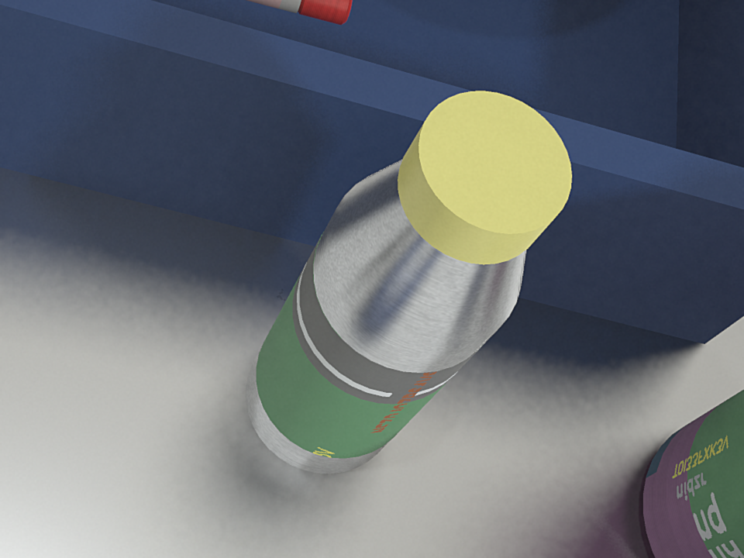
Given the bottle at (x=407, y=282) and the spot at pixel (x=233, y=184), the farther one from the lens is the spot at pixel (x=233, y=184).
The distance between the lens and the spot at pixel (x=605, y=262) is fourteen inches.
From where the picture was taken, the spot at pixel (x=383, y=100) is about twelve inches away.
